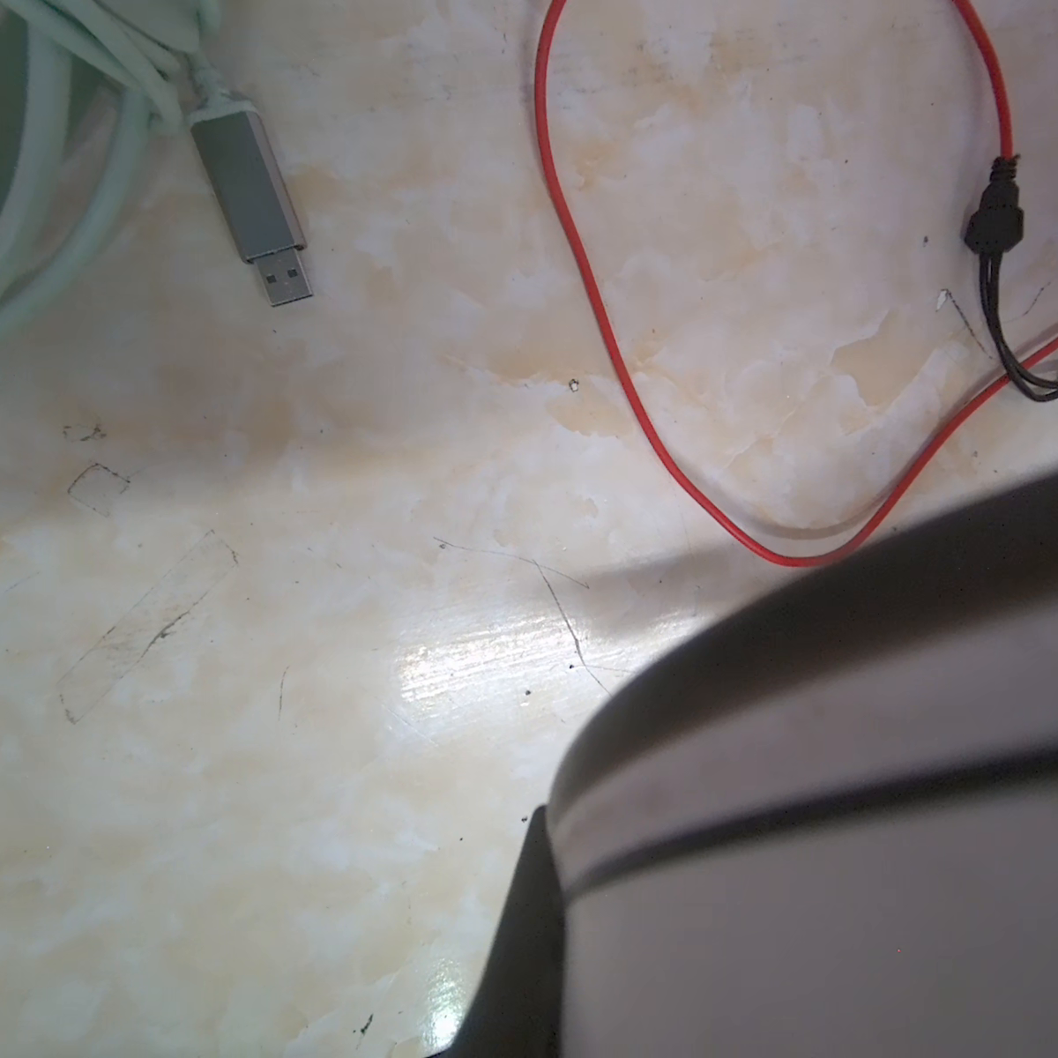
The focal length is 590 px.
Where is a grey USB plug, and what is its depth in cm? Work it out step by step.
Position in the image: (227, 126)
Endpoints: (222, 210), (285, 187)
Size in pixels = sqrt((285 - 222)^2 + (210 - 187)^2) = 67 px
Physical size ≈ 1.8 cm
Distance = focal length * physical size / size in pixels = 590 * 1.8 / 67 = 15.9 cm
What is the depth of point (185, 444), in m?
0.174
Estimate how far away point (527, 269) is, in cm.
18.6
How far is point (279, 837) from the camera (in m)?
0.203
